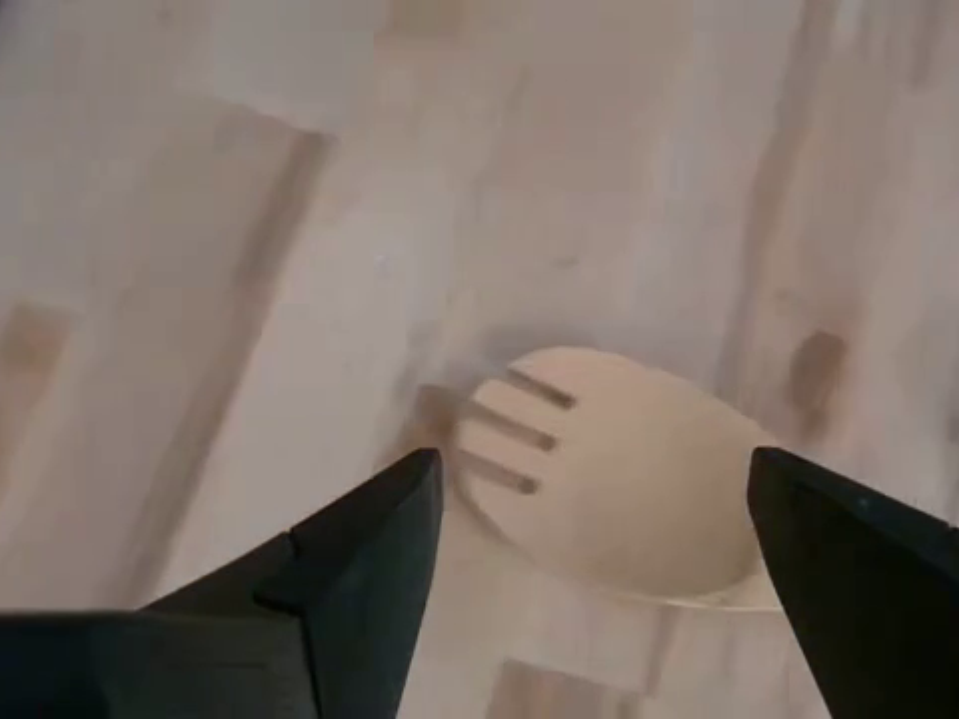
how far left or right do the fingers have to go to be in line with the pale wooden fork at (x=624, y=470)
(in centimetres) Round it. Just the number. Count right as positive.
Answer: 1
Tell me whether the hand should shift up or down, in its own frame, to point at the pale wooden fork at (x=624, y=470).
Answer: down
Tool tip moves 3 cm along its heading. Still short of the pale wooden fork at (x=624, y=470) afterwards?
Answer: Yes
